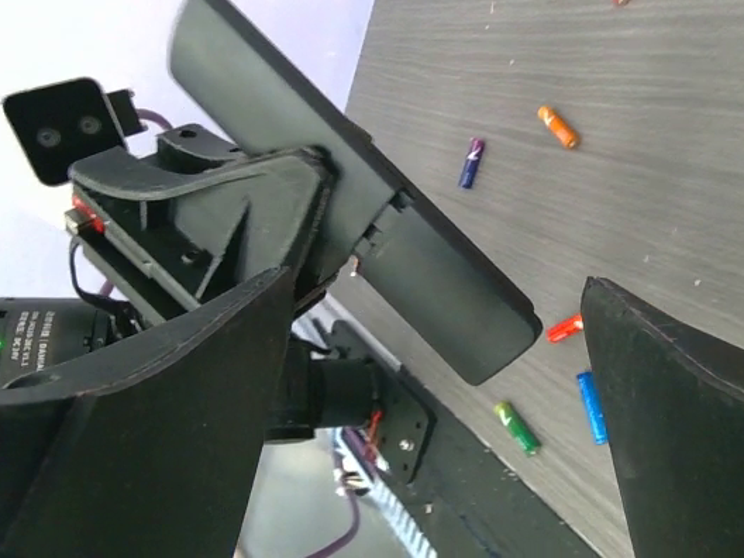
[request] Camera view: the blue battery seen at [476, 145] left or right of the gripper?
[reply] The answer is right.
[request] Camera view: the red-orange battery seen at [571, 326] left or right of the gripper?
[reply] The answer is right.
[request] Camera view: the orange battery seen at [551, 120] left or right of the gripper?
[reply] The answer is right.
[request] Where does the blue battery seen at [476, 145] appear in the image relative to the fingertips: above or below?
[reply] The blue battery seen at [476, 145] appears above the fingertips in the image.
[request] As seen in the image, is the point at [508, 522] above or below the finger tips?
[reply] In the image, the point at [508, 522] is below the finger tips.
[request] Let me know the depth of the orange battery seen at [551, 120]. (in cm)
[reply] It's roughly 39.4 cm from the lens.
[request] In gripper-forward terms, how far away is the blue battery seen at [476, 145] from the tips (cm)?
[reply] 26.1 cm more.
